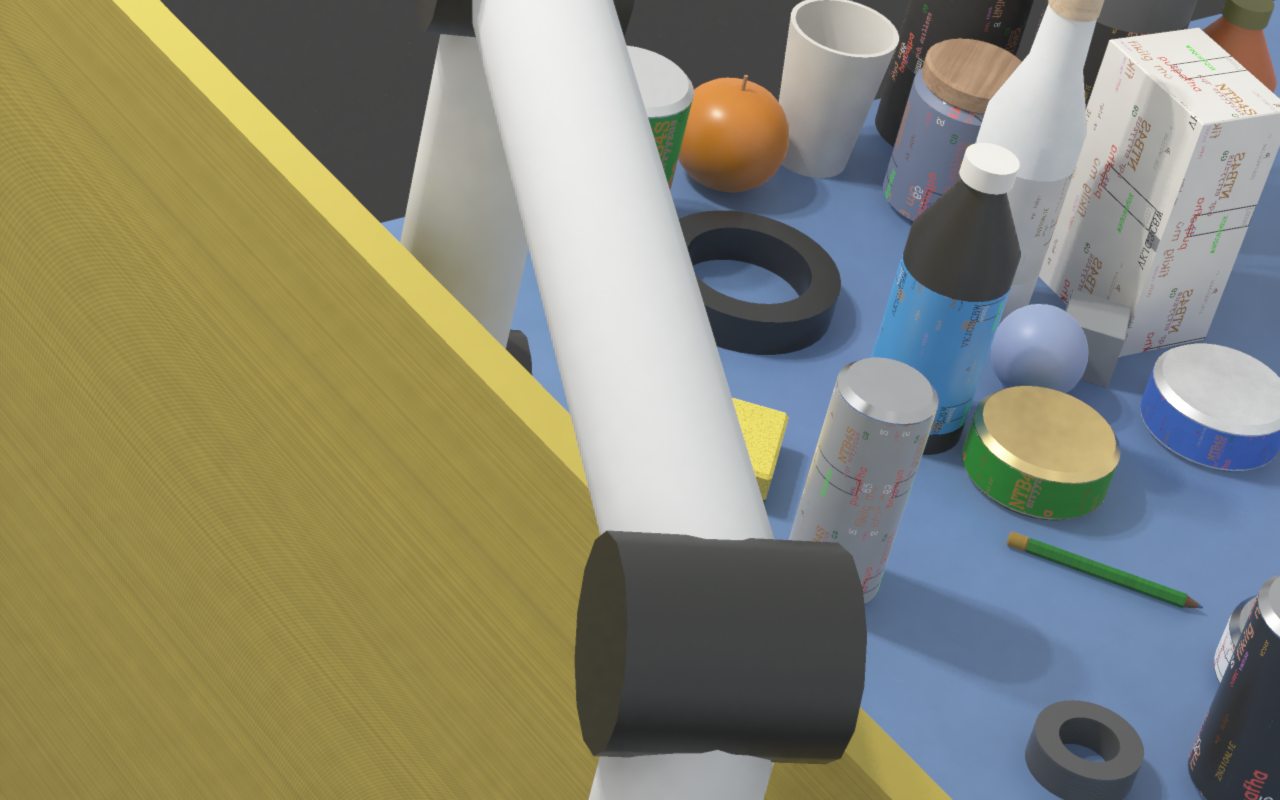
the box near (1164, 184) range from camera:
1.80 metres
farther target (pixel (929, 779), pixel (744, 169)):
pixel (744, 169)
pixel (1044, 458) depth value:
1.71 metres
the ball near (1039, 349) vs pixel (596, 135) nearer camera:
pixel (596, 135)
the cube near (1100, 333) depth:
1.82 metres
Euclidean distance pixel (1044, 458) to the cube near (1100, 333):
0.14 metres
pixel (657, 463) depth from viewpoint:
1.01 metres
